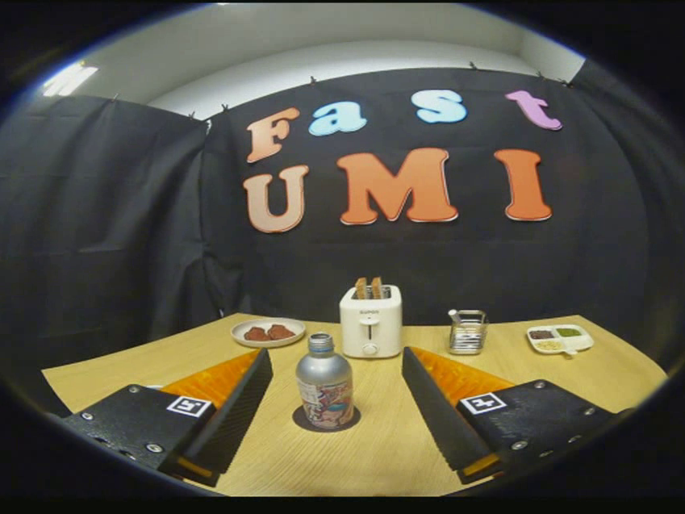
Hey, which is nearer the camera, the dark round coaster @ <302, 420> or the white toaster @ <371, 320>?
dark round coaster
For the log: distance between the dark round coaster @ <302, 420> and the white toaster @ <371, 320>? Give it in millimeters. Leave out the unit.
280
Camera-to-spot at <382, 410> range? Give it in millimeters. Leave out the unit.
343
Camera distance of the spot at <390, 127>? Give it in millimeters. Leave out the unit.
814
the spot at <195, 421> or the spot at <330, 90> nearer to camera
spot at <195, 421>
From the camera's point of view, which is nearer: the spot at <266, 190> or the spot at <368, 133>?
spot at <368, 133>
